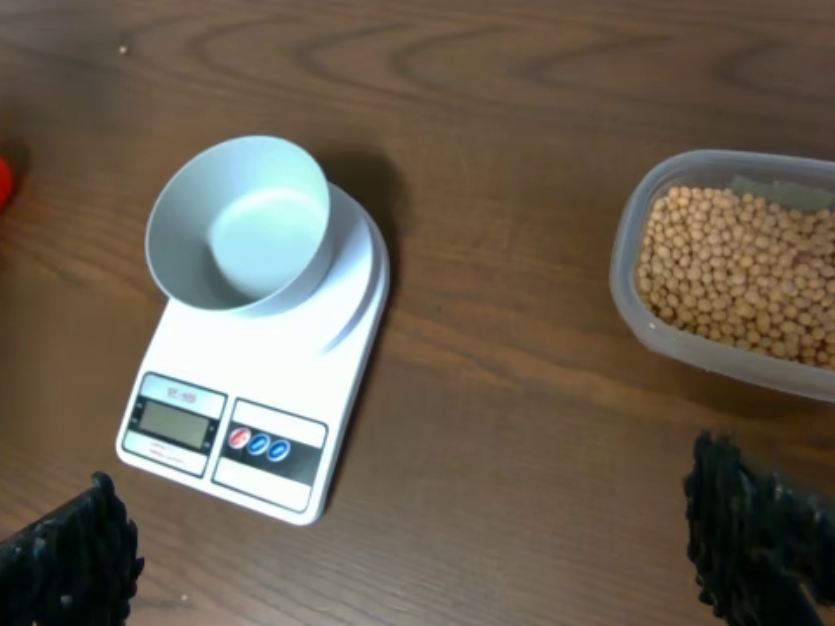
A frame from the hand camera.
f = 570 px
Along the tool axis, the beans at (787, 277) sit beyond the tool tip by 19.7 cm.
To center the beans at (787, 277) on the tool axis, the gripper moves 20.2 cm right and 3.2 cm down.
